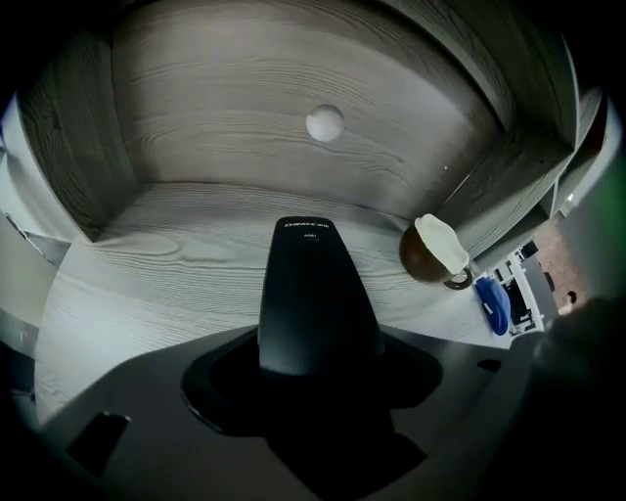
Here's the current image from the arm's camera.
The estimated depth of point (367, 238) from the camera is 20.7 cm.
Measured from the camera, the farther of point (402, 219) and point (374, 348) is point (402, 219).
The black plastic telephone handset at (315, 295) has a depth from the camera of 10.7 cm.
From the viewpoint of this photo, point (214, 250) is 13.4 cm away.
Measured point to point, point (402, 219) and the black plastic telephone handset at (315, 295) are 27.4 cm apart.
